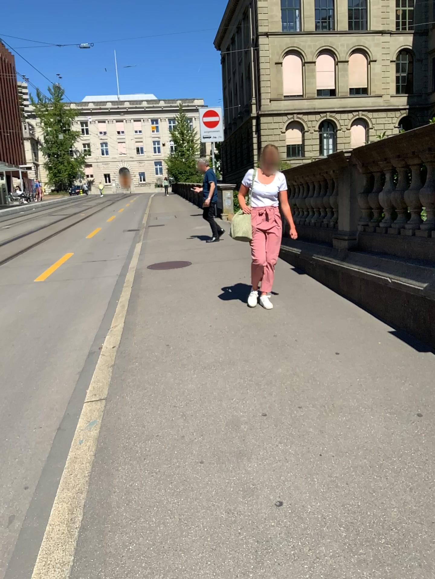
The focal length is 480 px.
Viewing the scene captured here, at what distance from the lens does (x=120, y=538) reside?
76.5 inches

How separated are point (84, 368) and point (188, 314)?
4.82ft

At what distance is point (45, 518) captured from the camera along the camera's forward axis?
2217mm

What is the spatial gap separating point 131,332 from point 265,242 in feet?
5.23

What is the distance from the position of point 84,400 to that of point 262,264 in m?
2.40

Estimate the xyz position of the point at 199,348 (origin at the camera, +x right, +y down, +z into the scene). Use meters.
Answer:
(-0.16, 0.50, 3.99)

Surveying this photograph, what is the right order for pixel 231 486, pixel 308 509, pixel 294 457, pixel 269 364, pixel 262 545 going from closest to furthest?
pixel 262 545, pixel 308 509, pixel 231 486, pixel 294 457, pixel 269 364

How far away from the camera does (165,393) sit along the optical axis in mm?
3195

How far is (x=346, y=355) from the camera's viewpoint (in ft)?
11.8

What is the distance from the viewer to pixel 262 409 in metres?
2.88

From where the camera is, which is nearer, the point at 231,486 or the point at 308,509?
the point at 308,509

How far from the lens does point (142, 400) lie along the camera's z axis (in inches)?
123

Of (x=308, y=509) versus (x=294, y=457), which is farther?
(x=294, y=457)

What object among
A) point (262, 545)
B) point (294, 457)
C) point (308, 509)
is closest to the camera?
point (262, 545)

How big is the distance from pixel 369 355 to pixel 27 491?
2.41m

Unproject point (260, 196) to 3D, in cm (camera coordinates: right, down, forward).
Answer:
(42, -91, 485)

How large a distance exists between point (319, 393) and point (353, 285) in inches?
82.8

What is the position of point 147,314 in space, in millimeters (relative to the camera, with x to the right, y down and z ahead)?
(-733, 274, 4984)

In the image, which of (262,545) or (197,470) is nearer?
(262,545)

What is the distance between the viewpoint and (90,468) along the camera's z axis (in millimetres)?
2447

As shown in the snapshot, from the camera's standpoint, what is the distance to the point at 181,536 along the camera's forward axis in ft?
6.31

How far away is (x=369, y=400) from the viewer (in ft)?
9.45

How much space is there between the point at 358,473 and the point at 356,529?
36 centimetres
